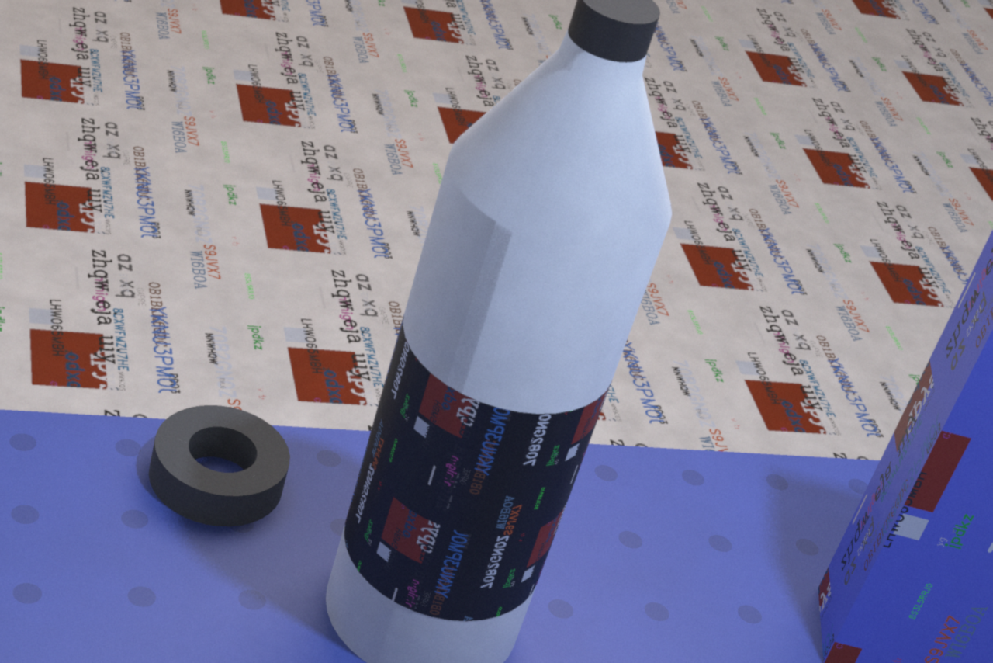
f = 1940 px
- More than 1.4 metres between the camera and the spot at (676, 575)? True or false?
= False.
- How far is the bottle at (506, 352) from the spot at (969, 650) (m)?
= 0.31
- I'd like to know the distance between the spot at (742, 168) and the spot at (941, 507). (Unit: m)
= 2.35
- Depth check: which is nearer the camera, the spot at (559, 30) or the bottle at (506, 352)?
= bottle at (506, 352)
- Please report the distance between the lens and the spot at (941, 507). (Unit: m)
= 0.85
- Range to the spot at (742, 168) (m)?
= 3.16
